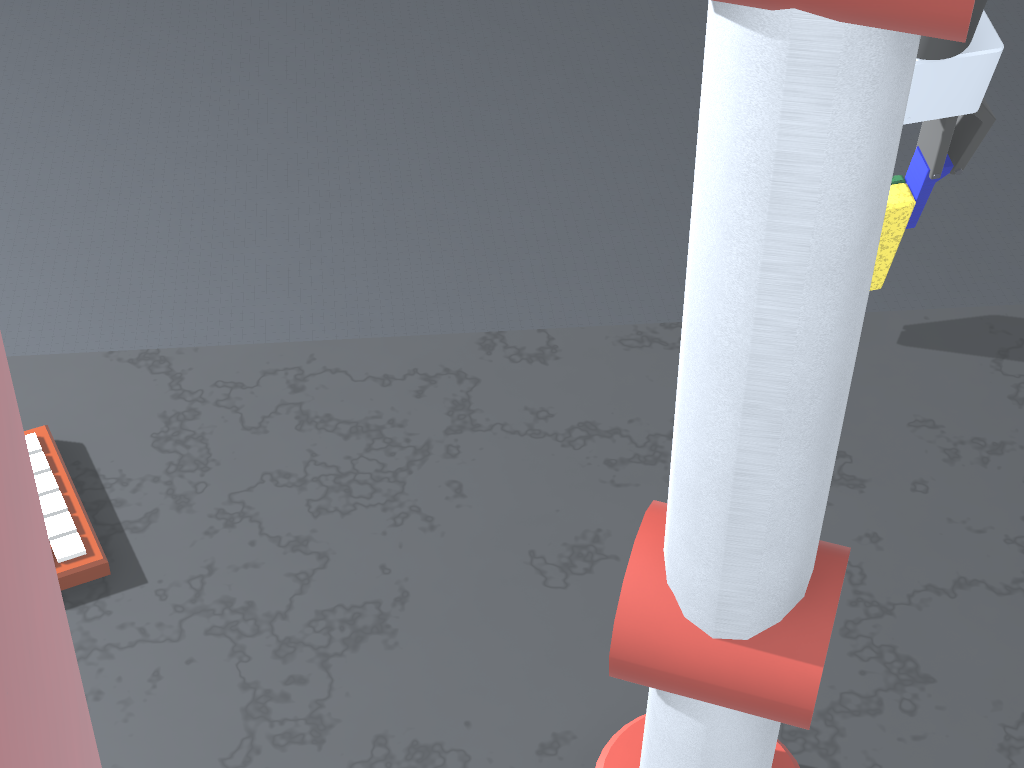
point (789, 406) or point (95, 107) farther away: point (95, 107)
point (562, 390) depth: 104.1 centimeters
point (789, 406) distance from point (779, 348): 2.9 centimeters
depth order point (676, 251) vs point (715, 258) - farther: point (676, 251)
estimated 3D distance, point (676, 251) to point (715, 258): 203.7 centimeters
